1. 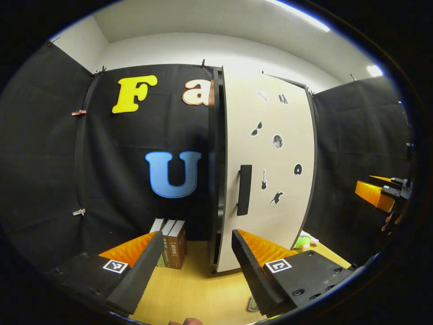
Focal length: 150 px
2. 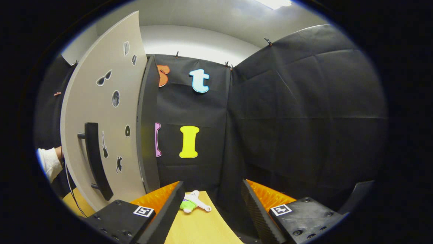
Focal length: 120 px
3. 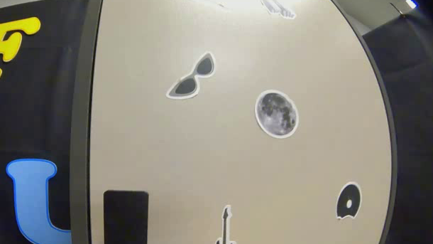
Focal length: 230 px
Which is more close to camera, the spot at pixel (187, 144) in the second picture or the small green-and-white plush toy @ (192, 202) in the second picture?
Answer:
The small green-and-white plush toy @ (192, 202) in the second picture
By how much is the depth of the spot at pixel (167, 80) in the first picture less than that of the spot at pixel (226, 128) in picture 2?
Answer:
39 cm
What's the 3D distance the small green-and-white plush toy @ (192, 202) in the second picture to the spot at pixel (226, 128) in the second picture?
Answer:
81 cm
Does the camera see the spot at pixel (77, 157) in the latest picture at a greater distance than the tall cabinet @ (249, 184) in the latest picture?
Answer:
No
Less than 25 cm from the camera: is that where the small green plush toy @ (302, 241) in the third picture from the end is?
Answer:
No
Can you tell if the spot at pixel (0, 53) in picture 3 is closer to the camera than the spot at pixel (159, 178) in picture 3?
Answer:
No
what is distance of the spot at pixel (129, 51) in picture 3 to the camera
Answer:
19 cm
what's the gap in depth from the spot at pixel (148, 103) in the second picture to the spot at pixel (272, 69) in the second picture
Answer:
19 cm
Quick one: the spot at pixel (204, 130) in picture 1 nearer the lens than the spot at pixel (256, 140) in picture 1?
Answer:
No
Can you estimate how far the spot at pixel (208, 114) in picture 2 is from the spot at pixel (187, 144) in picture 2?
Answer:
36 cm
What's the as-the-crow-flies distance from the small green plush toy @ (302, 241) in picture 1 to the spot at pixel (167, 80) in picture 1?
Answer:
136 cm
